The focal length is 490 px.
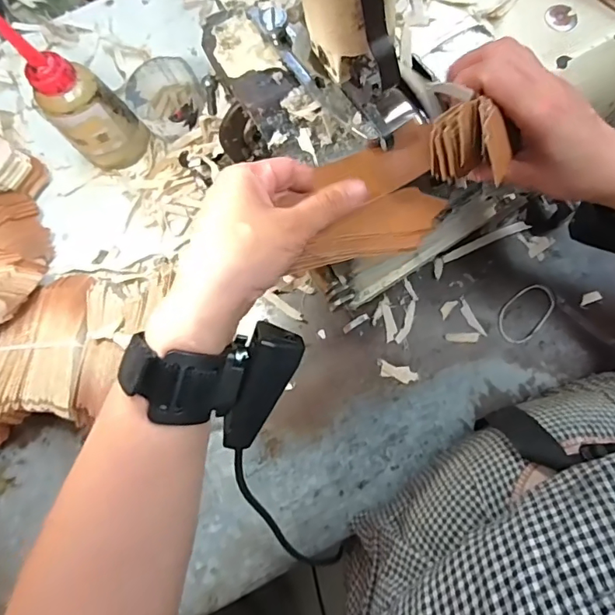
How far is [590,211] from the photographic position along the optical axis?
312 millimetres

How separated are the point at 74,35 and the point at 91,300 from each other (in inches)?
12.81

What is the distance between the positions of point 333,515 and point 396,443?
0.076 m

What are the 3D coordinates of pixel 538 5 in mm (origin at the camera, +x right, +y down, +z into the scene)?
(176, -232, 325)

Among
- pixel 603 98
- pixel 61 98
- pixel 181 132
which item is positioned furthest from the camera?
pixel 181 132

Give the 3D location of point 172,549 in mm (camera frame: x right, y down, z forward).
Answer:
(-65, 120, 277)

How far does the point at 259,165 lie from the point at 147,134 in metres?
0.260

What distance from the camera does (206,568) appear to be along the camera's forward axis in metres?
0.432

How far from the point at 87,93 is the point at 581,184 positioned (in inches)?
15.81

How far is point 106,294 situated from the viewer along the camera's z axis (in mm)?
436

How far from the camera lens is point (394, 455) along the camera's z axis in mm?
426

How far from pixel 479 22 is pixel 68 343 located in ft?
1.362

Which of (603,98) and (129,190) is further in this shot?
(129,190)

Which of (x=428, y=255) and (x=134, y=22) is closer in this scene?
(x=428, y=255)

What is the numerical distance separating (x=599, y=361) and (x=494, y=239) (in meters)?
0.143

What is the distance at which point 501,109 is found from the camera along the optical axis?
0.867ft

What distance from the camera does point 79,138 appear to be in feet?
1.483

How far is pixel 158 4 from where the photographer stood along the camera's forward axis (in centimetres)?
54.0

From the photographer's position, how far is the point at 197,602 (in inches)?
16.88

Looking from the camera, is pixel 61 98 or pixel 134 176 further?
pixel 134 176

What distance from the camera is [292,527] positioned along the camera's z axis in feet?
1.409

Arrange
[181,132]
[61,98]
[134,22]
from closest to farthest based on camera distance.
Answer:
[61,98] < [181,132] < [134,22]

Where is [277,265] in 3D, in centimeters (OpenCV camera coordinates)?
(-1.5, -2.5, 27.0)
